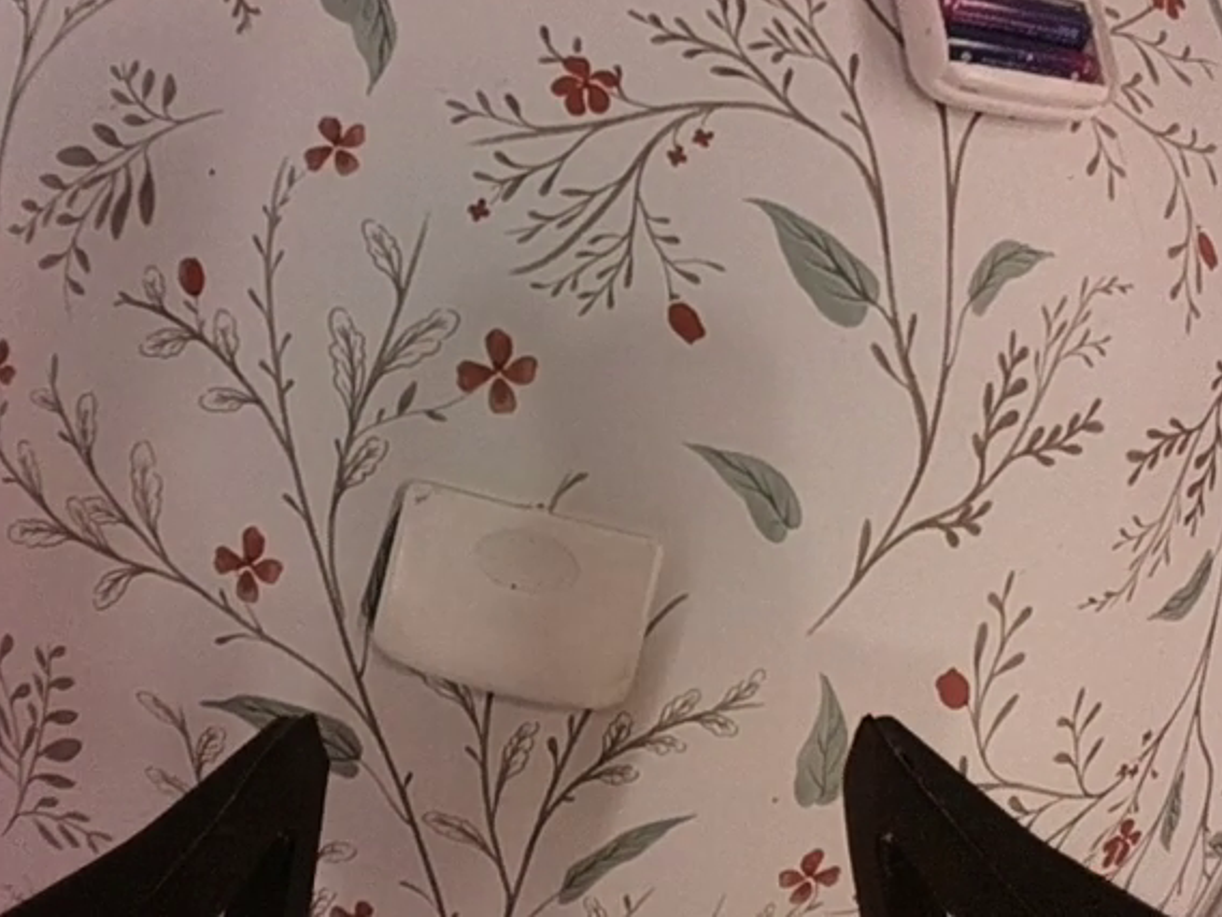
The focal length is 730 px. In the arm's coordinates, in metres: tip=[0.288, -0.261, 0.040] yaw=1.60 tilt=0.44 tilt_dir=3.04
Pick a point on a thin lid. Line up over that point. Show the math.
Thin lid: pixel (513, 595)
Where the gripper would land: (572, 667)
Error right in the picture ≈ -0.011 m
Error up in the picture ≈ 0.014 m
Picture right, in the arm's axes = (cos(yaw), sin(yaw)) = (cos(1.60), sin(1.60)) = (-0.029, 1.000)
Picture up, in the arm's axes = (-sin(yaw), cos(yaw)) = (-1.000, -0.029)
Move = error right × picture right + error up × picture up = -0.011 × (-0.029, 1.000) + 0.014 × (-1.000, -0.029) = (-0.014, -0.011) m
New position = tip + move = (0.288, -0.261) + (-0.014, -0.011) = (0.274, -0.272) m
Distance to move = √((-0.014)² + (-0.011)²) = 0.018 m
Lined up before the move (within 0.02 m)? 0.018 < 0.02, so yes
